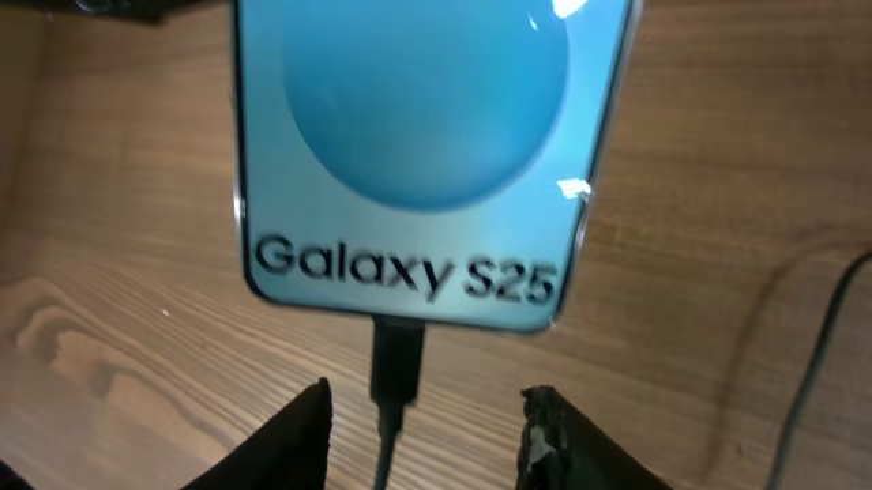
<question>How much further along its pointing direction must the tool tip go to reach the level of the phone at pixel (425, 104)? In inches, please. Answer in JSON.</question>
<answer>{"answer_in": 0.6}</answer>
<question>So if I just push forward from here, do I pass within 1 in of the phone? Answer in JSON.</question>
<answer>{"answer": false}</answer>
